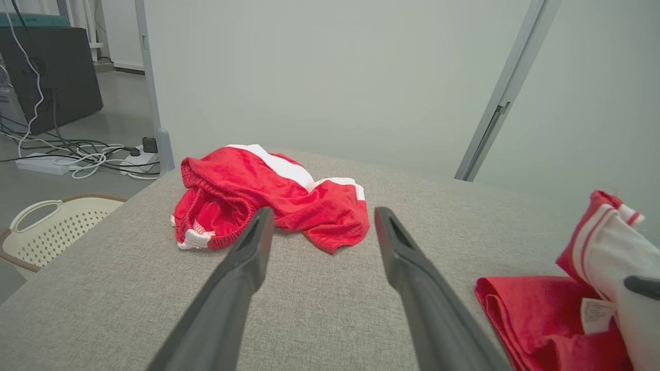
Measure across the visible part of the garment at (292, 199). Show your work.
Real size ~ 21.5 cm
Endpoints: (183, 196), (365, 201)
Apparent size = sqrt((365 - 183)**2 + (201 - 196)**2) = 182 px
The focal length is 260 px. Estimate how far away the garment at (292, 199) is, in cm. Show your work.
Distance from the camera = focal length * real size / apparent size = 260 * 21.5 / 182 = 30.7 cm
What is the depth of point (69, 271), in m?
0.215
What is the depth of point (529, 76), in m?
0.654
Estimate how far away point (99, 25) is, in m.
2.486
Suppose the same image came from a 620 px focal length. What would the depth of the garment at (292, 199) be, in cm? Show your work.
Distance from the camera = focal length * real size / apparent size = 620 * 21.5 / 182 = 73.2 cm
